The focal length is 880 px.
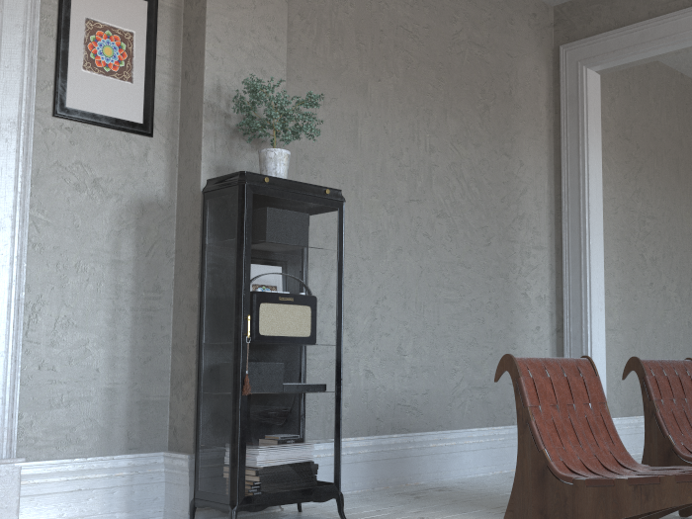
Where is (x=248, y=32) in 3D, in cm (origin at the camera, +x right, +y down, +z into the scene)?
(-46, -108, 423)

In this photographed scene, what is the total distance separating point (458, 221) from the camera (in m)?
5.45

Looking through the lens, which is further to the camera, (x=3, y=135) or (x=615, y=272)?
(x=615, y=272)

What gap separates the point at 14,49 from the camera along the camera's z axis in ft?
12.0

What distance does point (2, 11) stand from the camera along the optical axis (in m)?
3.64

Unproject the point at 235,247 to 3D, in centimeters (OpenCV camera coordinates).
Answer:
(-45, -5, 361)

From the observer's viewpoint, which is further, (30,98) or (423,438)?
(423,438)

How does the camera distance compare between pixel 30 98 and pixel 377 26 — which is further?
pixel 377 26

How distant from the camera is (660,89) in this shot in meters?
7.39

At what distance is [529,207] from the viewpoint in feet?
19.6

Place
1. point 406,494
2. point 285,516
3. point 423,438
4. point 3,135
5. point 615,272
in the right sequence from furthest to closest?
point 615,272
point 423,438
point 406,494
point 285,516
point 3,135

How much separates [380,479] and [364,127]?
1969 mm

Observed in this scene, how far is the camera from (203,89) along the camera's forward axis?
4033 mm

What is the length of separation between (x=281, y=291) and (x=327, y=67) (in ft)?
5.37

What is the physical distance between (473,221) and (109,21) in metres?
2.56

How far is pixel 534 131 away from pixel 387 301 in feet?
6.28

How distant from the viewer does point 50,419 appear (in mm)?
3651

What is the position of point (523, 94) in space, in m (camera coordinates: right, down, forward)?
(1.23, -1.15, 6.02)

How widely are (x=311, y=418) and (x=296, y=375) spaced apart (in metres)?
0.21

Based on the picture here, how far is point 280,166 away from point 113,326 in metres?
1.00

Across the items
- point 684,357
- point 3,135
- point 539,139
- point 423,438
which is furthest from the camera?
point 684,357

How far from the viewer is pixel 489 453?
17.9ft

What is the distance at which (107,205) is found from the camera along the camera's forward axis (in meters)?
3.89
